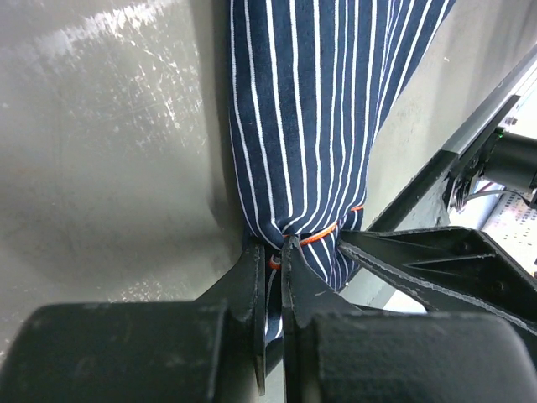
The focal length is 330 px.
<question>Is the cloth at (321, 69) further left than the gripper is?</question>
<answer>no</answer>
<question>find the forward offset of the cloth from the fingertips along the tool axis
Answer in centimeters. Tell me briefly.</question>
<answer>Estimated 2.4 centimetres.</answer>
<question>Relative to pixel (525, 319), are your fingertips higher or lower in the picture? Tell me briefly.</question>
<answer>In the picture, the fingertips appear higher than pixel (525, 319).</answer>
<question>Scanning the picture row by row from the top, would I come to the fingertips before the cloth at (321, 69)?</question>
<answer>No.</answer>
